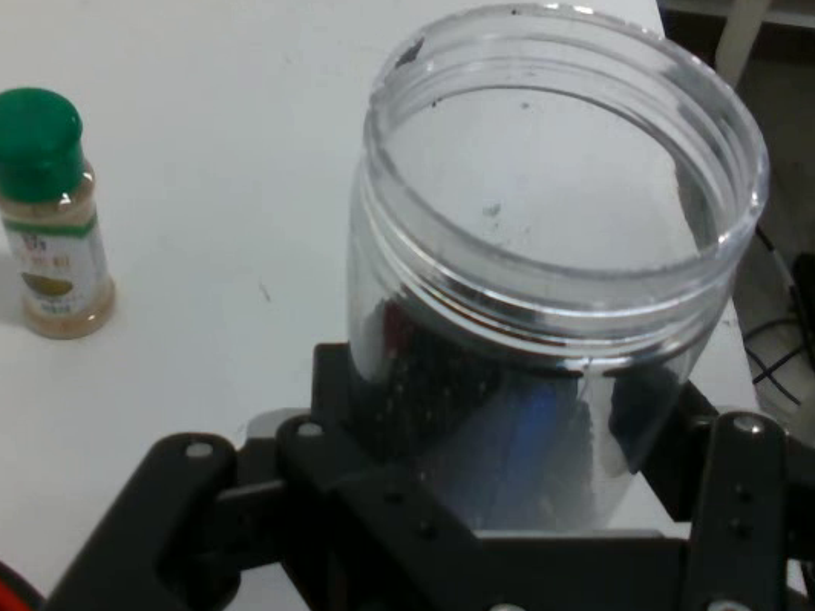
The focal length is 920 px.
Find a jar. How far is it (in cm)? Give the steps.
Position in the image: (26, 127)
Edges: (4, 224), (94, 200)
Size in pixels = sqrt((94 - 4)^2 + (224 - 200)^2) = 93 px
Real size: about 3.3 cm
Distance from the camera = focal length * real size / size in pixels = 920 * 3.3 / 93 = 32.6 cm
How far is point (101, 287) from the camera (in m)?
0.382
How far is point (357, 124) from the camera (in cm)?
49.3
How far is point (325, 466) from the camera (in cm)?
13.5
